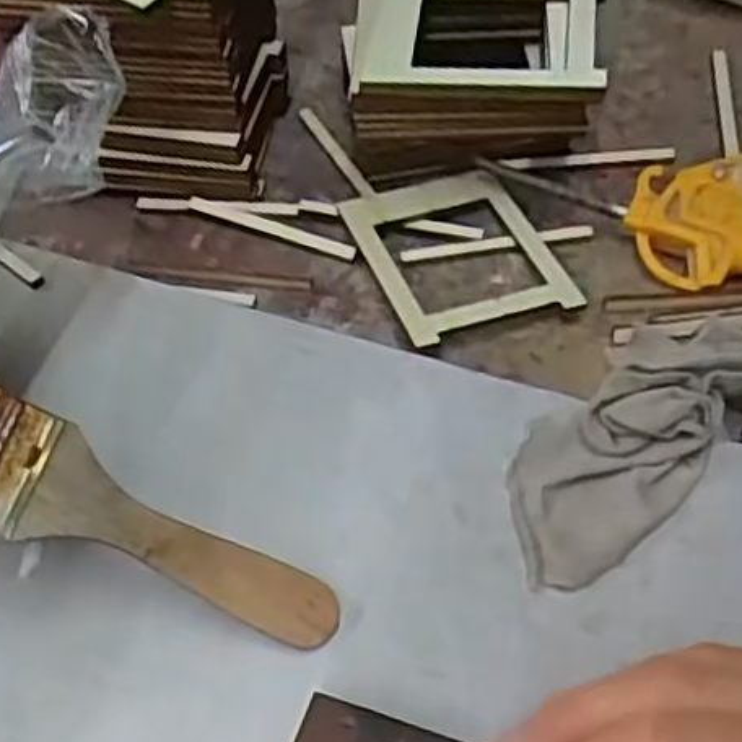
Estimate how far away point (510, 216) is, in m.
0.41
